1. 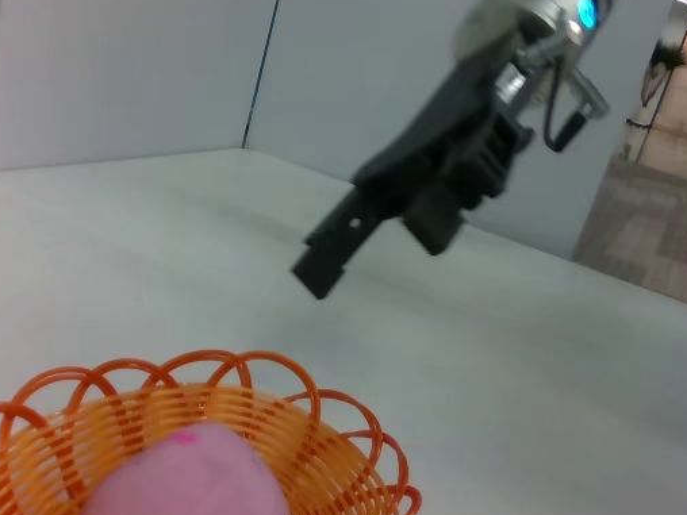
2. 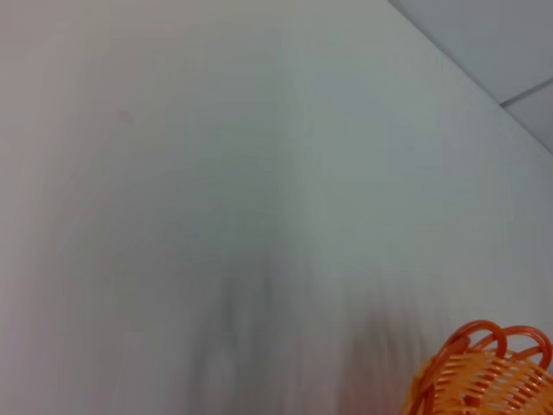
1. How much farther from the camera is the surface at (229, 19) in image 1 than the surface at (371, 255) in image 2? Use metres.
0.491 m
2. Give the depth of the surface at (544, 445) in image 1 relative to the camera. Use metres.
0.405 m
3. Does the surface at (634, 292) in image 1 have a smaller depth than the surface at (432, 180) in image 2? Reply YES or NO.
NO
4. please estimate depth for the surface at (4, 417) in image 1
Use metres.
0.243 m
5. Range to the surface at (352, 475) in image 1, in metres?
0.284 m
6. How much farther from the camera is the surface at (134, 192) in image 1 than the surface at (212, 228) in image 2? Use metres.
0.420 m
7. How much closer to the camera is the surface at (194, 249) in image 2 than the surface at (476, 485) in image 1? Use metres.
0.170 m
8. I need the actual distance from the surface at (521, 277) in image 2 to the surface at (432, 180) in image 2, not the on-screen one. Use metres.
0.111 m
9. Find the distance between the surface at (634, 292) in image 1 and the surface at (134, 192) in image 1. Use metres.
0.423 m
